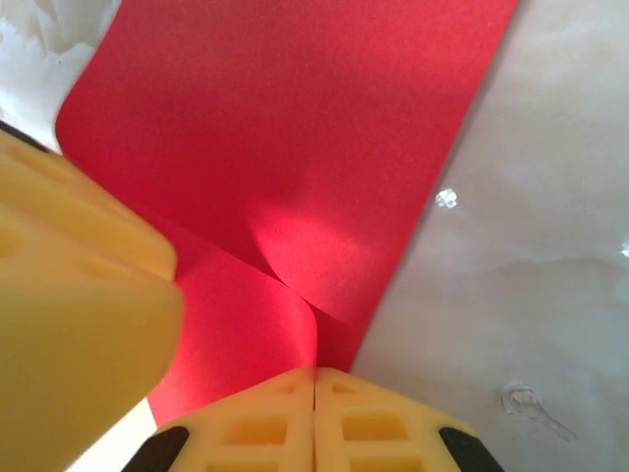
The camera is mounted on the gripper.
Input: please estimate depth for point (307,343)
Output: About 3.6 inches.
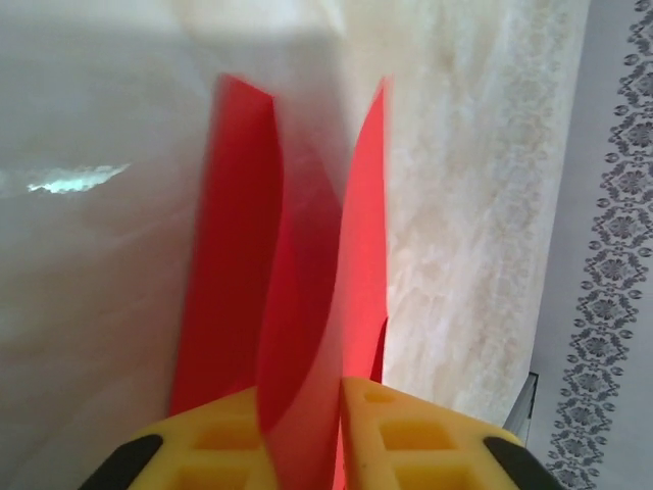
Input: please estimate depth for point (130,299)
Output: About 3.1 inches.
